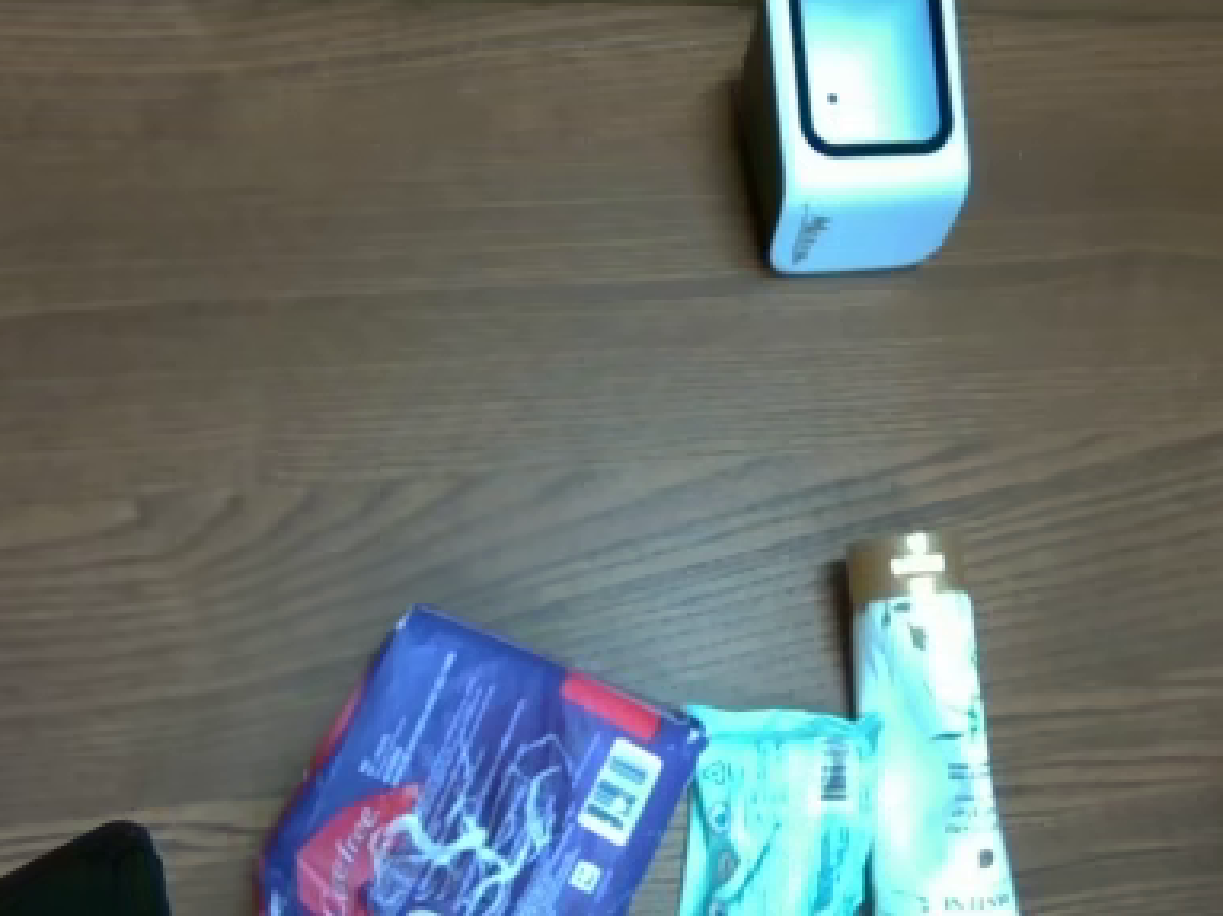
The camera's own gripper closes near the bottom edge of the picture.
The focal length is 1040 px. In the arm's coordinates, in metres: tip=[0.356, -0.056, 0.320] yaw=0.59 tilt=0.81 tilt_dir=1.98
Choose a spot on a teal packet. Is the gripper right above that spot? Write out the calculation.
Teal packet: at (790, 758)
Where the gripper would land: (530, 876)
Gap right in the image ~ 0.100 m
Gap up in the image ~ 0.046 m
Image right, in the arm's axes = (cos(yaw), sin(yaw)) = (cos(0.59), sin(0.59)) = (0.831, 0.556)
Image up, in the arm's axes = (-sin(yaw), cos(yaw)) = (-0.556, 0.831)
Move = gap right * image right + gap up * image up = 0.100 * (0.831, 0.556) + 0.046 * (-0.556, 0.831) = (0.058, 0.094) m
New position = tip + move = (0.356, -0.056) + (0.058, 0.094) = (0.414, 0.038) m
Length of the move = sqrt(0.058**2 + 0.094**2) = 0.110 m
Lined up (within 0.02 m)? 0.110 >= 0.02, so no
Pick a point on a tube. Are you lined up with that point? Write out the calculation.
Tube: at (946, 911)
Where the gripper would land: (530, 876)
Gap right in the image ~ 0.158 m
Gap up in the image ~ -0.011 m
Image right, in the arm's axes = (cos(yaw), sin(yaw)) = (cos(0.59), sin(0.59)) = (0.831, 0.556)
Image up, in the arm's axes = (-sin(yaw), cos(yaw)) = (-0.556, 0.831)
Move = gap right * image right + gap up * image up = 0.158 * (0.831, 0.556) + (-0.011) * (-0.556, 0.831) = (0.137, 0.079) m
New position = tip + move = (0.356, -0.056) + (0.137, 0.079) = (0.493, 0.023) m
Length of the move = sqrt(0.137**2 + 0.079**2) = 0.158 m
Lined up (within 0.02 m)? 0.158 >= 0.02, so no
